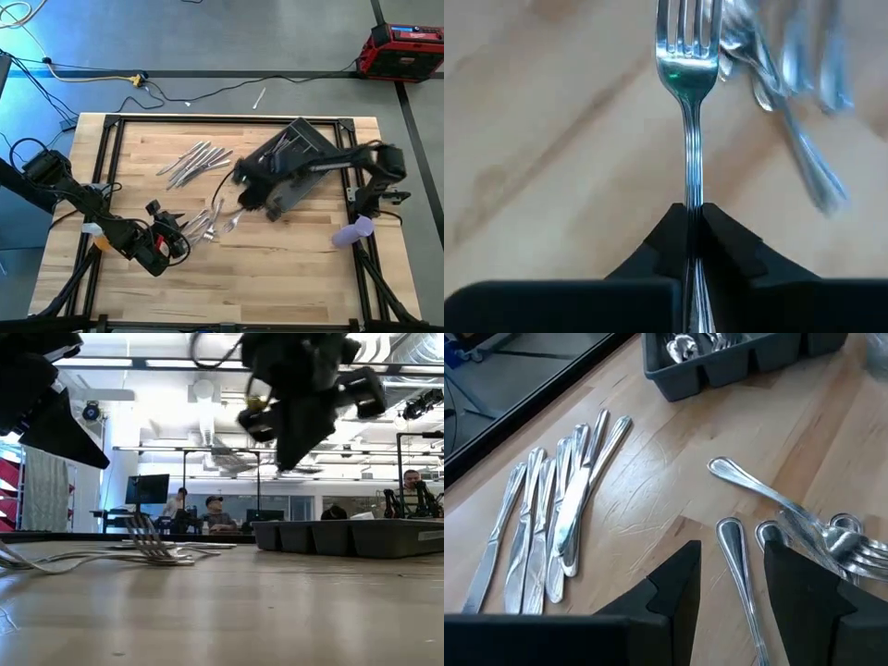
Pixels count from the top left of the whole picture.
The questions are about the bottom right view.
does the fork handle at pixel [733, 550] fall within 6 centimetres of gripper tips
no

